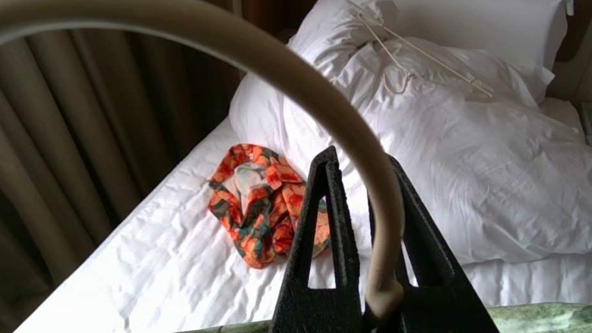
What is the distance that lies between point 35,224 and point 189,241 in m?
0.805

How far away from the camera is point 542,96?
4.071ft

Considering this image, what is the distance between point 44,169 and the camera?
1.530 meters

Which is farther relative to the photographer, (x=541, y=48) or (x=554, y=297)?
(x=541, y=48)

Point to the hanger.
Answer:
(233, 35)

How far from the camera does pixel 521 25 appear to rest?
3.834ft

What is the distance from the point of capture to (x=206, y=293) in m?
0.927

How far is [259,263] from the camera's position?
0.960 m

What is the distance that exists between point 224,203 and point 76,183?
32.85 inches

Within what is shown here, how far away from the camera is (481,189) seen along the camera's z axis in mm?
851

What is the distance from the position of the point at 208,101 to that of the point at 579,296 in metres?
1.803

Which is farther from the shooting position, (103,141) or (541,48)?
(103,141)

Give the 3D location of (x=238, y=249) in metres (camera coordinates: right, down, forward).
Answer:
(-0.138, 0.202, 1.001)

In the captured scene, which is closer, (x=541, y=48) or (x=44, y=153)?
(x=541, y=48)

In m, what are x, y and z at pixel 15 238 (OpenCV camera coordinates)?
(-1.066, 0.276, 1.612)

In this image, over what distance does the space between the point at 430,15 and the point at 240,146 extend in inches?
27.86

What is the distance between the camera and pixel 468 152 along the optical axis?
0.871 metres

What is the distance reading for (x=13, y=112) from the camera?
4.679ft
